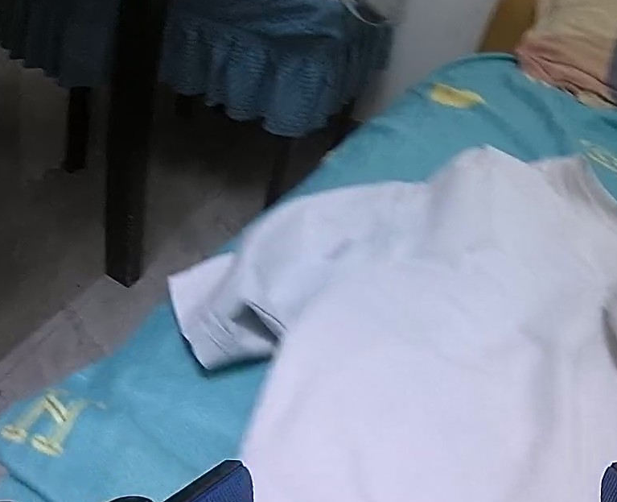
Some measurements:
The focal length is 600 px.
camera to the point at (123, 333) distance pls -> 82.7 centimeters.
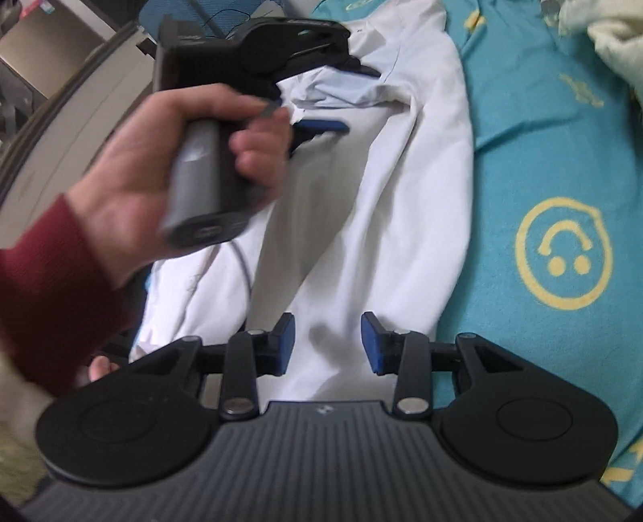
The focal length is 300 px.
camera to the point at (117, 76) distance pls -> 55.9 centimeters.
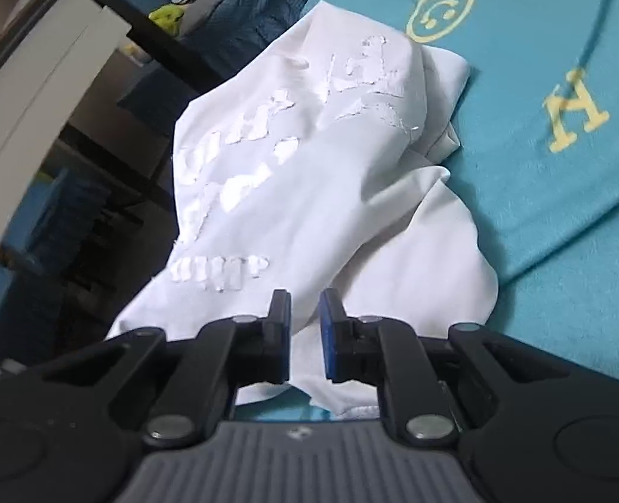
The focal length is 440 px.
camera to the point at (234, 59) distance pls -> 113.2 centimeters.
